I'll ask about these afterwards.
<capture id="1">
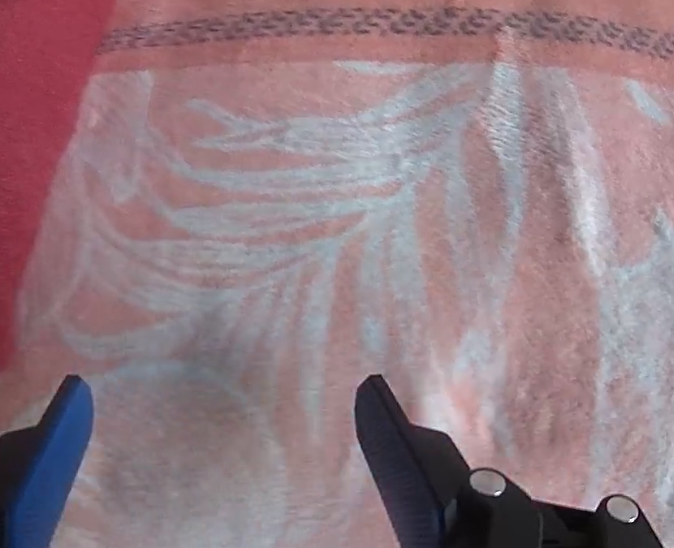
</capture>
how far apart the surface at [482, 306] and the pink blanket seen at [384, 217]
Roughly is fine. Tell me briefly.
39 mm or so.

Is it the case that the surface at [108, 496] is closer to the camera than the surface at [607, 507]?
No

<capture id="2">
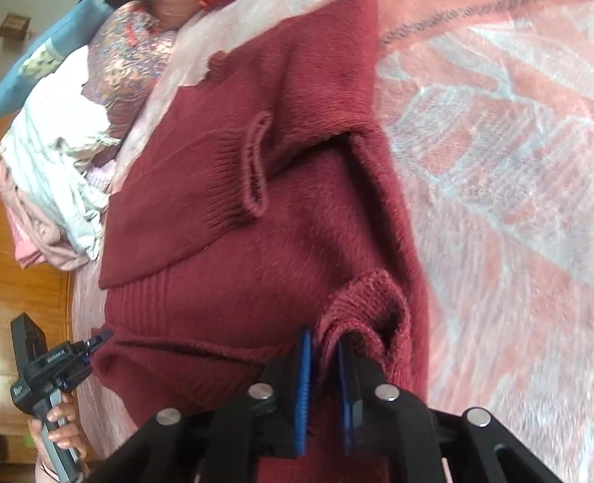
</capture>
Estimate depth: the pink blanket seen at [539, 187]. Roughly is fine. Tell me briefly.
99 mm or so.

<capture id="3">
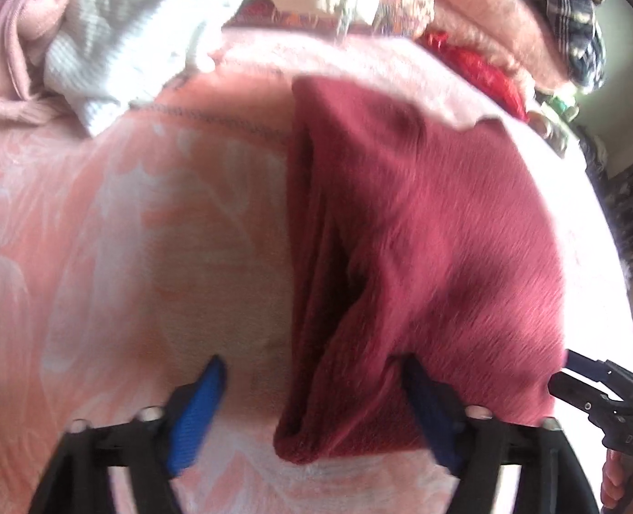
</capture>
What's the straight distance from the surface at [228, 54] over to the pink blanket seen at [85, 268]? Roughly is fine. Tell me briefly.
278 mm or so.

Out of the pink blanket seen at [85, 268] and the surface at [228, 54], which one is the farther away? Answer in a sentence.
The surface at [228, 54] sits farther back.

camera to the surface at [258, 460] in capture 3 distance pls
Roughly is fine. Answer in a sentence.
It's 115 mm away.

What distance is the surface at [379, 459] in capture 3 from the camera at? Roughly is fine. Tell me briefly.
Close to 130 mm.

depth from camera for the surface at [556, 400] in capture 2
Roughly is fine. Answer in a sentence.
I'd estimate 74 mm.

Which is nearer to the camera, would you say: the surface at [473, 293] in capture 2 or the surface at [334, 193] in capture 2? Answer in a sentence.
It's the surface at [473, 293] in capture 2.

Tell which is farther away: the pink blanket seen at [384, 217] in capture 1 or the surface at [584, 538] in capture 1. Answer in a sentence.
The pink blanket seen at [384, 217] in capture 1 is further away.

